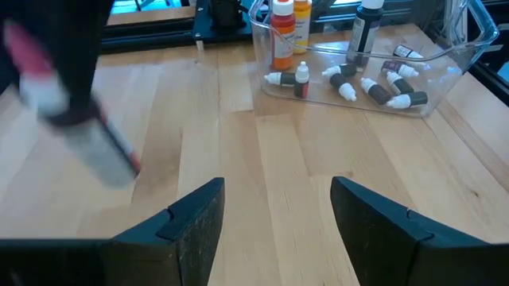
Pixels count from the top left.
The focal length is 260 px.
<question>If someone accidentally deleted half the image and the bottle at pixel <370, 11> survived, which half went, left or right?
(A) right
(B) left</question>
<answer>B</answer>
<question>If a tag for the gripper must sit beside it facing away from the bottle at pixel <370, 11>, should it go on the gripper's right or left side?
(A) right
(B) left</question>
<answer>B</answer>
